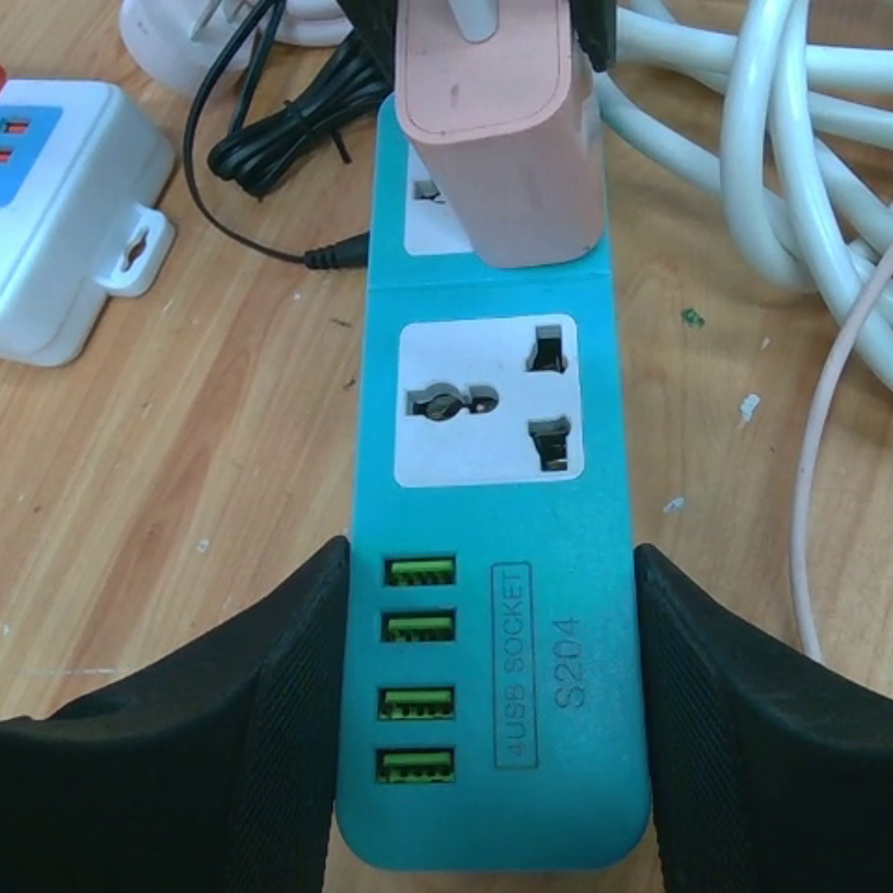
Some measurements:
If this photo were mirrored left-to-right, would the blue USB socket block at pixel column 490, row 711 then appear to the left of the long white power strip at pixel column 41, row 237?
Yes

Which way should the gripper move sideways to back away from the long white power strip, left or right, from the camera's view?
Right

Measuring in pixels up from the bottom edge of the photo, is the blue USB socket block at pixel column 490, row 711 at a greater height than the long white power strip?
No

